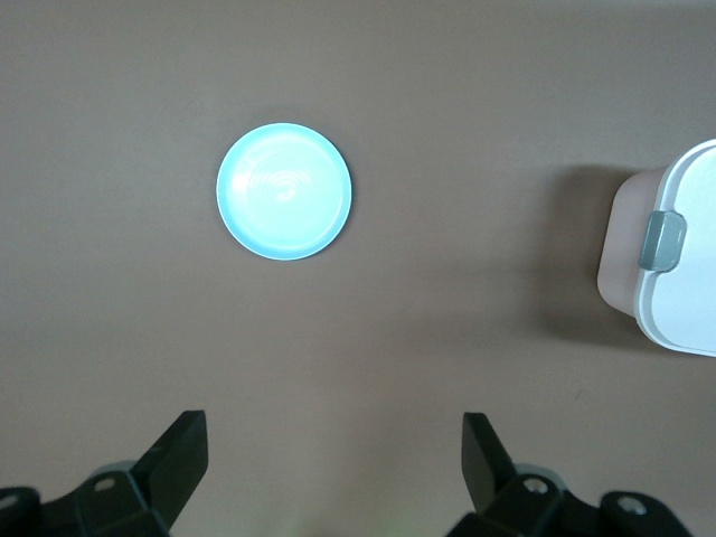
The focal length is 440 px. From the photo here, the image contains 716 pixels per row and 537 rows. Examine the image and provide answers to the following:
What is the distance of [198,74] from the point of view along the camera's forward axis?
1.930 feet

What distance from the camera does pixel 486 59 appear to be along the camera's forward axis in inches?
23.16

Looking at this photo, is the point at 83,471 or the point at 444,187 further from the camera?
the point at 83,471

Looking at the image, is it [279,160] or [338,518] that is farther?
[338,518]

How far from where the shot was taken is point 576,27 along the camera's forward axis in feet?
1.913

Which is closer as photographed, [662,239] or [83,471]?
[662,239]

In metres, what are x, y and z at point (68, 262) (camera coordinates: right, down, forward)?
(-0.424, -0.016, 0.622)

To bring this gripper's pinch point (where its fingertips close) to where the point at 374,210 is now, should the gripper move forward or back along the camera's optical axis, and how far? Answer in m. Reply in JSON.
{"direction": "forward", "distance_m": 0.452}

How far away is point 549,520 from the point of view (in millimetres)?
94

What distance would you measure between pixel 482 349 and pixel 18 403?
27.74 inches

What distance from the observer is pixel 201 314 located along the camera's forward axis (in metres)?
0.635

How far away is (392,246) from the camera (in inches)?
24.52

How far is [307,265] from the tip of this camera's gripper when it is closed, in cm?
47.2

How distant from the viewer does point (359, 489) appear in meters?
0.674

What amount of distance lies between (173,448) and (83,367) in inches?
25.22

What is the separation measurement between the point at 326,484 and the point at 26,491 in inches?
25.11

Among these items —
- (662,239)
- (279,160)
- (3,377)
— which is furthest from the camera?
(3,377)

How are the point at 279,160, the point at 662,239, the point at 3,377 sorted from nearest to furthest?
the point at 662,239 → the point at 279,160 → the point at 3,377

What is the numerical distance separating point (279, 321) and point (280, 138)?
0.260 meters

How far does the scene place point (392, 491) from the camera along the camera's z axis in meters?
0.675

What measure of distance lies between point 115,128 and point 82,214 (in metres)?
0.132

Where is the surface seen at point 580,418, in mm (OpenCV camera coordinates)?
(335, 223, 660)

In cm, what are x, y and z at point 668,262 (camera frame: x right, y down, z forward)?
(33.7, -1.2, 47.1)

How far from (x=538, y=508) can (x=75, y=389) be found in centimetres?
73.6

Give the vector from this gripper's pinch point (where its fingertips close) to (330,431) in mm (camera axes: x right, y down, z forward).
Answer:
(-37, 179, 496)

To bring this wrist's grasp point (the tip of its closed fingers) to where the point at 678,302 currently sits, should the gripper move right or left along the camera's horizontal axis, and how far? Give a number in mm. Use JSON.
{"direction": "right", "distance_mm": 364}

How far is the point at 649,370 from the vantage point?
651 mm
